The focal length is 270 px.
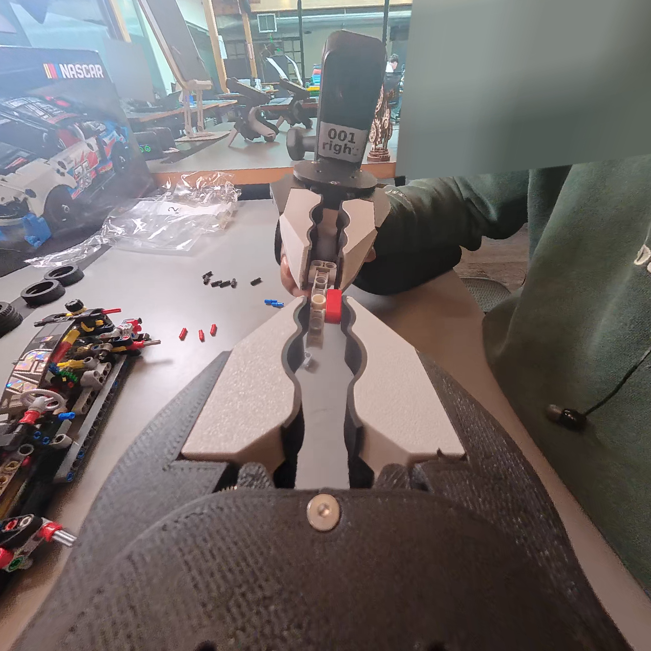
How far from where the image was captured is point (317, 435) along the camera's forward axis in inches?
8.48

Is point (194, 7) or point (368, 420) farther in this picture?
point (194, 7)

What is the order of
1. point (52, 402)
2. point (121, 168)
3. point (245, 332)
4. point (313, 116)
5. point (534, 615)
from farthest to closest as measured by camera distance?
1. point (313, 116)
2. point (121, 168)
3. point (245, 332)
4. point (52, 402)
5. point (534, 615)

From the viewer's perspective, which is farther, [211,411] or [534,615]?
[211,411]

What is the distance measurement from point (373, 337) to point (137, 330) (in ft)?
0.971

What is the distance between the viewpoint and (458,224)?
365 millimetres

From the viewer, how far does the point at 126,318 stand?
33.6cm

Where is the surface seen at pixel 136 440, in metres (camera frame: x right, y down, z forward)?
(-0.046, 0.028, 0.066)

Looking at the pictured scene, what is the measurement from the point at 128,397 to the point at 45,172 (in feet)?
1.506

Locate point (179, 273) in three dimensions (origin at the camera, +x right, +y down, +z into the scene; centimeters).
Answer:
(-22.1, -7.9, 41.4)

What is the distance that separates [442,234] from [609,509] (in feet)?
1.007

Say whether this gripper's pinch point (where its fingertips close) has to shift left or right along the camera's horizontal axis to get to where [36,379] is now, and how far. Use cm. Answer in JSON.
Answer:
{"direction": "left", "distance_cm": 21.7}

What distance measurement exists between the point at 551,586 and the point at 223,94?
19.593 ft

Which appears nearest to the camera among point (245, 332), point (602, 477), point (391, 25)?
point (602, 477)

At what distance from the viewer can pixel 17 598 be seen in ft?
0.498

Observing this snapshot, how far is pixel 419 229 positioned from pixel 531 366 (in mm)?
205

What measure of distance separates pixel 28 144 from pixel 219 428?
0.629 m

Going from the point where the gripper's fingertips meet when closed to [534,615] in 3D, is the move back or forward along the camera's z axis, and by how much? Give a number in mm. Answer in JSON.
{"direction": "back", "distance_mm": 113}

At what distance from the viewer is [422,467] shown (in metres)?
0.062

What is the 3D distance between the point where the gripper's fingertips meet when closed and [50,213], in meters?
0.581

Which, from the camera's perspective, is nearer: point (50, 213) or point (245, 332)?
point (245, 332)

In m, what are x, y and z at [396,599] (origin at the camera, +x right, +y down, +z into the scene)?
(0.011, 0.041, 0.041)

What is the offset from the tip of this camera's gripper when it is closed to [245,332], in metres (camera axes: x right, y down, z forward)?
(-0.090, 0.023, 0.155)

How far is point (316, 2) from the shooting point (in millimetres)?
4004

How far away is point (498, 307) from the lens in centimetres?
28.7

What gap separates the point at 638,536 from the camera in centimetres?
14.7

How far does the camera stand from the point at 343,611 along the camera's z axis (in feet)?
0.130
